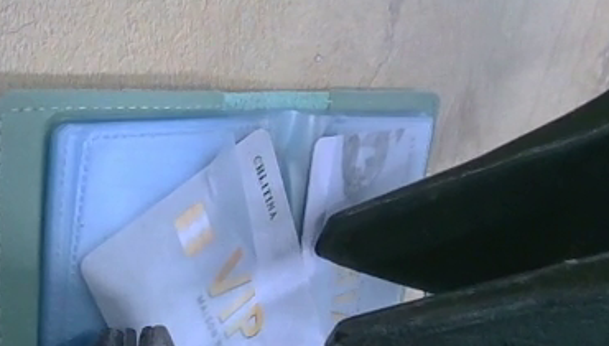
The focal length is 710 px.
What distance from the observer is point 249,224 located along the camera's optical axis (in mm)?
169

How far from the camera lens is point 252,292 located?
17.4 centimetres

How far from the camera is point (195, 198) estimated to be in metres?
0.155

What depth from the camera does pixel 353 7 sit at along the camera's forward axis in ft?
0.659

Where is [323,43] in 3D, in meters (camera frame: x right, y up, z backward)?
(0.004, 0.034, -0.194)

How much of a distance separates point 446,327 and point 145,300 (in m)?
0.062

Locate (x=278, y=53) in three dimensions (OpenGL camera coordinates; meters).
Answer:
(-0.007, 0.030, -0.181)

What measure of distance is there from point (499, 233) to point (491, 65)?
105 millimetres

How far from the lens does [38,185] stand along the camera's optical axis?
12.7 cm

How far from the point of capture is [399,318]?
0.143 meters

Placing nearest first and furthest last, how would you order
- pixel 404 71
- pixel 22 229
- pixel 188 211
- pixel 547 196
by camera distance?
1. pixel 22 229
2. pixel 188 211
3. pixel 547 196
4. pixel 404 71

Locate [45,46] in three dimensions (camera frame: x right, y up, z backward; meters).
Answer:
(-0.049, 0.024, -0.128)

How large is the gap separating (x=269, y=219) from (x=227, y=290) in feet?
0.066

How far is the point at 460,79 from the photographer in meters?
0.257

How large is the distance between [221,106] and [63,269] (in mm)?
53

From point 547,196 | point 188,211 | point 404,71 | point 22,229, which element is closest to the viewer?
point 22,229

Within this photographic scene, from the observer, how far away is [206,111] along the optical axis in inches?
6.23

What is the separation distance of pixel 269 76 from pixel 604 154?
0.259ft

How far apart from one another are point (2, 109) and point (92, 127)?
0.060ft

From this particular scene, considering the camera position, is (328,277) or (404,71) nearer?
(328,277)

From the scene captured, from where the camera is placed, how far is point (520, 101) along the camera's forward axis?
0.983 feet

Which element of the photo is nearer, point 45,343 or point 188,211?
point 45,343

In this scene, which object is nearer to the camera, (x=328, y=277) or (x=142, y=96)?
(x=142, y=96)
